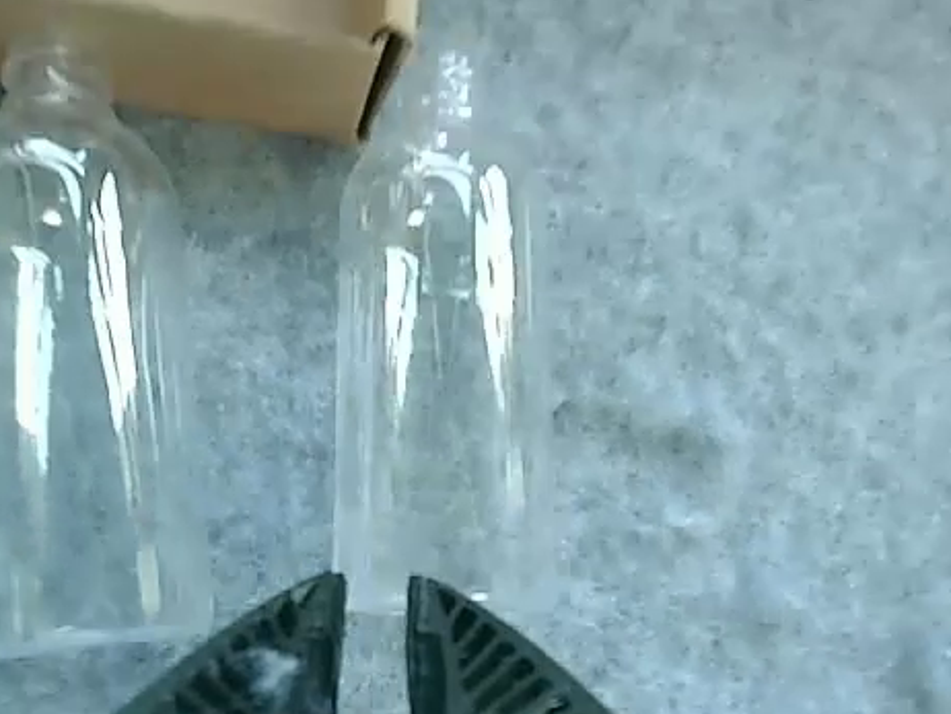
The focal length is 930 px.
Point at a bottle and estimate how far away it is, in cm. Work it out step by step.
Position in the image: (79, 550)
Opposite edges: (33, 40), (86, 645)
Span in pixels = sqrt((86 - 33)^2 + (645 - 40)^2) = 607 px
Real span: about 11.6 cm
Distance from the camera = focal length * real span / span in pixels = 930 * 11.6 / 607 = 17.8 cm
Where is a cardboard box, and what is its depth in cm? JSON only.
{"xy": [274, 31], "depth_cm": 17.1}
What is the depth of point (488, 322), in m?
0.21
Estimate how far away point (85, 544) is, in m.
0.18
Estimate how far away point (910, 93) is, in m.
0.24
